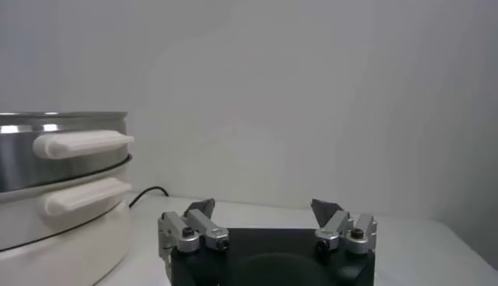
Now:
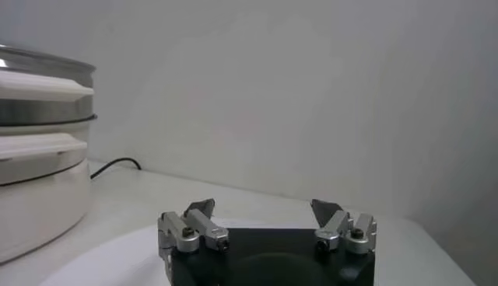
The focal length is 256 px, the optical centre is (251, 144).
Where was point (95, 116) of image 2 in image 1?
[130, 157]
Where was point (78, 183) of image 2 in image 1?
[122, 219]
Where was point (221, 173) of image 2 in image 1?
[245, 192]
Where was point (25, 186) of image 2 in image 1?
[83, 229]
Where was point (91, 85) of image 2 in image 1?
[125, 128]
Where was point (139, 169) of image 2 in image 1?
[167, 195]
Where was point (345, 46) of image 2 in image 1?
[351, 61]
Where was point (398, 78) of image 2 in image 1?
[405, 85]
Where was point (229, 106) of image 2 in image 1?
[246, 128]
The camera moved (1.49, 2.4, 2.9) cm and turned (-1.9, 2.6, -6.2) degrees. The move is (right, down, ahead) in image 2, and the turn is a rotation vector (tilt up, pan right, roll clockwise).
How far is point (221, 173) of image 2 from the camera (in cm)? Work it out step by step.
Same point in image 1: (245, 192)
Lens distortion: small
Corrected for the turn = (245, 192) rotated by (1.9, -2.6, 6.2) degrees = (229, 182)
Shift in y = 182 - 173 = 9 px, too small to triangulate
Depth ≈ 58.0 cm
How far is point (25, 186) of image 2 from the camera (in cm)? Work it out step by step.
Same point in image 1: (83, 229)
Lens distortion: small
Corrected for the turn = (83, 229) rotated by (1.9, -2.6, 6.2) degrees = (60, 203)
Shift in x = 60 - 25 = 35 px
Pixels from centre = 60 - 251 = -191 px
Depth = (focal length × move right - pixels from centre × move ahead) / shift = (256 × 1.49 - (-191) × 2.9) / 35 = (381.44 - (-553.9)) / 35 = 935.34 / 35 = 26.7 cm
